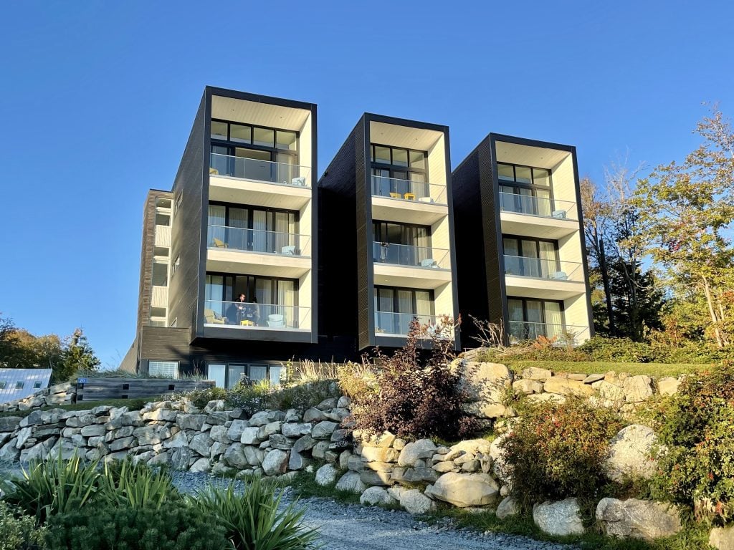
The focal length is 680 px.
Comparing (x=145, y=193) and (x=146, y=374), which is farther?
(x=145, y=193)

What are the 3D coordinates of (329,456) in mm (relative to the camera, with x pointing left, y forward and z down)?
(800, 14391, 3861)

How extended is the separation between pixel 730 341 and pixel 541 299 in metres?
11.3

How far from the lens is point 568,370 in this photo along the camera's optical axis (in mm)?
13797

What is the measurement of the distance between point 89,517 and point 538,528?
6.67 meters

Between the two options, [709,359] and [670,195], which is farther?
[670,195]

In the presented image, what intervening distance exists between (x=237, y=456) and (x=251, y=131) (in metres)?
16.3

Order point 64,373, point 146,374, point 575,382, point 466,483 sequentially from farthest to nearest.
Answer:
point 64,373, point 146,374, point 575,382, point 466,483

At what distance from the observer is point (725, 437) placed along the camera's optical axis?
8.50 meters

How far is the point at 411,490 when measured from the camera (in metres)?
12.0

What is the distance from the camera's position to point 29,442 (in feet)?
56.3

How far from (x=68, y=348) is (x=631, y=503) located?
124ft

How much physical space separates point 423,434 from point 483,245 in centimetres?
1731

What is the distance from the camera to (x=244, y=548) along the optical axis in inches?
262

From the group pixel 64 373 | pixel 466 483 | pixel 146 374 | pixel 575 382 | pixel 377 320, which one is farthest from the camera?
pixel 64 373

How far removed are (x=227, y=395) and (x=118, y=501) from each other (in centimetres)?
1117

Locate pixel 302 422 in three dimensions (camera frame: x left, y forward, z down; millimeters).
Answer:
(1476, 15414, 3353)

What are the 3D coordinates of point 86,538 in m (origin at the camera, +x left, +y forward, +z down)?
(2.19, 5.29, 2.06)

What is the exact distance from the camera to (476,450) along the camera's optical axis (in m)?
11.9

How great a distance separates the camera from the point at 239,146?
90.4 feet

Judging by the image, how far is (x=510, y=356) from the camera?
50.3 feet

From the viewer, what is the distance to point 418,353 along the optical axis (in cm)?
1450

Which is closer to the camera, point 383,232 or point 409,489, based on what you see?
point 409,489
